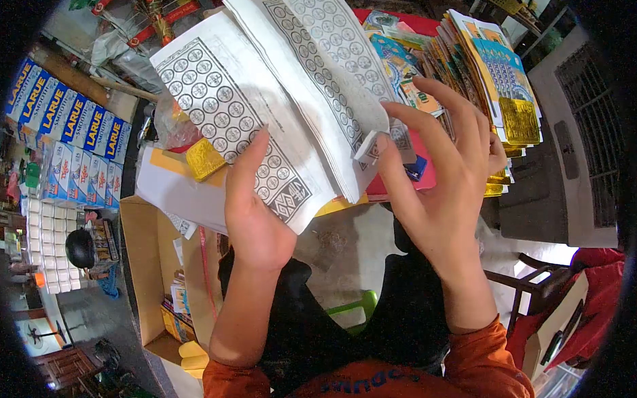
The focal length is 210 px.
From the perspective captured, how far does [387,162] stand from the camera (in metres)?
0.152

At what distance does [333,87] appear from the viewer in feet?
0.543

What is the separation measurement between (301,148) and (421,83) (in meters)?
0.117

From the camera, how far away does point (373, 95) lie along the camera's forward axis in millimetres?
166

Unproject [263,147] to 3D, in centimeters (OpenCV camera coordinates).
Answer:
(-3.9, -3.7, 14.2)

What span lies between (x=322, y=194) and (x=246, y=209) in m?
0.086

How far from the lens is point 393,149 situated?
0.497 ft

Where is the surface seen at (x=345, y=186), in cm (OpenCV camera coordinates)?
(2.4, -1.1, 18.7)

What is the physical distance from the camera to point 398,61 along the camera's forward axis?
0.905ft

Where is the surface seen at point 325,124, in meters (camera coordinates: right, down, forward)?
(0.006, -0.059, 0.159)

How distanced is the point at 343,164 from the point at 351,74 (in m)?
0.081

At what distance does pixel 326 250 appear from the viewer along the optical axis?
29.33 inches

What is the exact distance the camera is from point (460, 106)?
0.385ft

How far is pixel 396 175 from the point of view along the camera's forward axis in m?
0.150

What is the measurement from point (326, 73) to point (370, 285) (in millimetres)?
739

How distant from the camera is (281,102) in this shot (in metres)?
0.143
